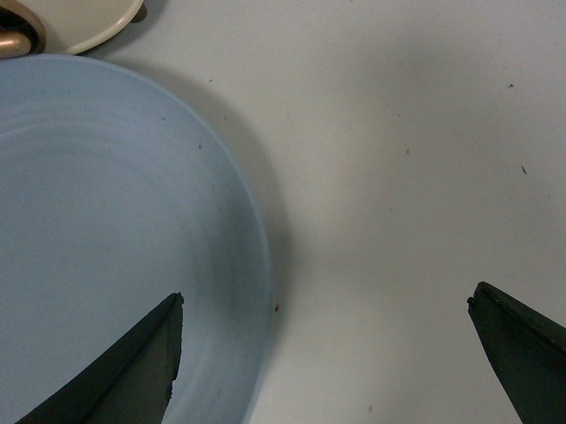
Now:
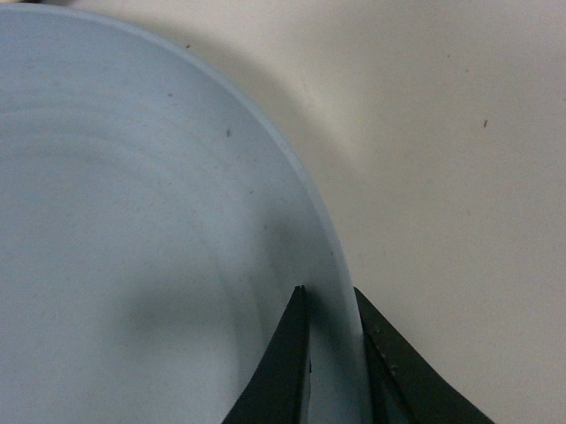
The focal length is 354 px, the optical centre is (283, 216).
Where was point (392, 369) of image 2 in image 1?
on the gripper
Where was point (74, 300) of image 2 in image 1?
[128, 252]
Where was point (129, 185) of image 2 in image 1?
[172, 180]
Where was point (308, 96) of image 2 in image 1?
[297, 132]
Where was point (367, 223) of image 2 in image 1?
[328, 220]
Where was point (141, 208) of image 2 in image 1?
[178, 196]
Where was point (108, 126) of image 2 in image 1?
[161, 140]
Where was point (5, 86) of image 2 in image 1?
[97, 108]
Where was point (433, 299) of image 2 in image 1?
[368, 274]
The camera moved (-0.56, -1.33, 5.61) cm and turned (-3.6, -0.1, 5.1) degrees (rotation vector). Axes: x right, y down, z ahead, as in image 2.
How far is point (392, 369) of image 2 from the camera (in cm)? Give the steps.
Same point in image 1: it moves with the camera, so can't triangulate
Depth by eye ≈ 6.8 cm
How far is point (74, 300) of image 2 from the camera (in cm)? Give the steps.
Same point in image 1: (128, 252)
Lens distortion: small
Without the rotation = (128, 252) rotated by (3.6, 0.1, -5.1) degrees = (132, 243)
Shift in x = 132 - 74 = 58 px
Pixels from centre = 132 - 283 = -151 px
Depth = (focal length · move right - pixels from centre · move ahead) / shift = (354 · (-0.56) - (-151) · 5.61) / 58 = (-198.24 - (-847.11)) / 58 = 648.87 / 58 = 11.2 cm
